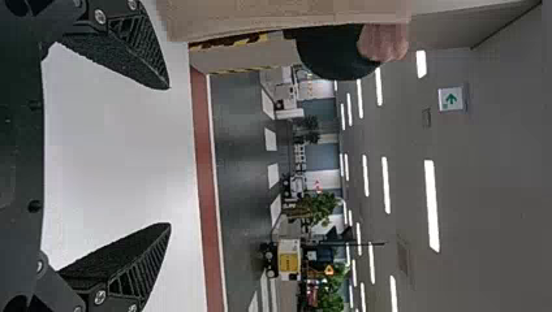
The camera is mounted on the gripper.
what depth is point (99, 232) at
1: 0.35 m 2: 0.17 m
1
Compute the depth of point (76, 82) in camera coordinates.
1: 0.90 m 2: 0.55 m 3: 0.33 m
3
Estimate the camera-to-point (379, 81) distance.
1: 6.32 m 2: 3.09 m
1
